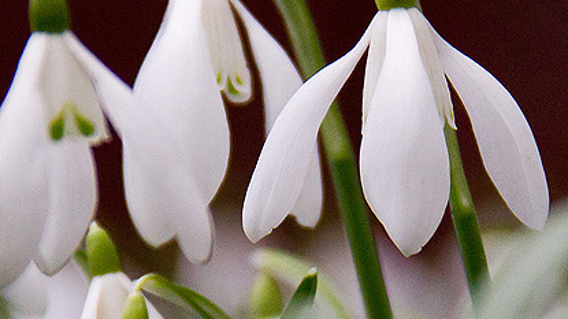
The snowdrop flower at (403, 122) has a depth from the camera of 15.0 centimetres.
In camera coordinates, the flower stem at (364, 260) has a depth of 16.1 centimetres.
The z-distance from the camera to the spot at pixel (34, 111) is 16.4 centimetres.
